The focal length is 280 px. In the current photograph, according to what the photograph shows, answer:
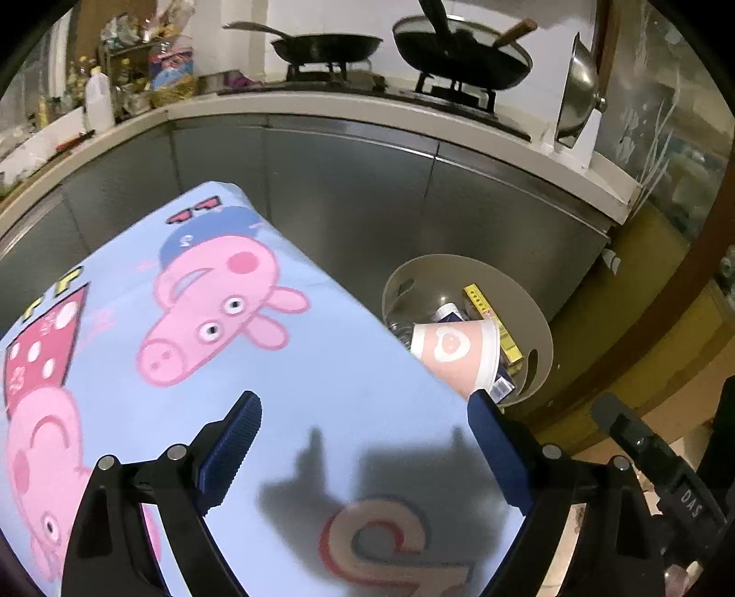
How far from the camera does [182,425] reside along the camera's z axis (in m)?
0.162

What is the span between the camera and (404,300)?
1.211ft

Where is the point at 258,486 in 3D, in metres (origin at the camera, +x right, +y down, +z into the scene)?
(-0.069, 0.112, 0.150)

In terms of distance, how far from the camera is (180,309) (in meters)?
0.220

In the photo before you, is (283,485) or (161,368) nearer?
(283,485)

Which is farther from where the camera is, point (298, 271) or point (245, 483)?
point (298, 271)

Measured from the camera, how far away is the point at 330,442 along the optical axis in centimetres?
17.6

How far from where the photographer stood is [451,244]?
535 millimetres

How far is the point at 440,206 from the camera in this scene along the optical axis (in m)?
0.489

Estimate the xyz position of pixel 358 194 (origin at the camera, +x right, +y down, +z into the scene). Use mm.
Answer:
(-10, -246, 538)

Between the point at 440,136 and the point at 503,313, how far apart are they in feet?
0.994

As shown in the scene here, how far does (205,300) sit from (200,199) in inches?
7.48

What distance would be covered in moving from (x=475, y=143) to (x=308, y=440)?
18.41 inches

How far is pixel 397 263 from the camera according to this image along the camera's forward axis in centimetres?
62.3

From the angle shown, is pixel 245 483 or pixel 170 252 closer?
pixel 245 483

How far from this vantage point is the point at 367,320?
233 mm

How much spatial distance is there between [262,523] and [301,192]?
0.613 m

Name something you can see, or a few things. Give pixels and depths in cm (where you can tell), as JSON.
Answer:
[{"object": "beige trash bin", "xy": [540, 331], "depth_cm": 30.4}, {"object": "tabletop", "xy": [349, 368], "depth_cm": 20.9}, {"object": "pink paper cup", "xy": [453, 352], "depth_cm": 24.3}, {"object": "yellow box", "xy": [505, 340]}]
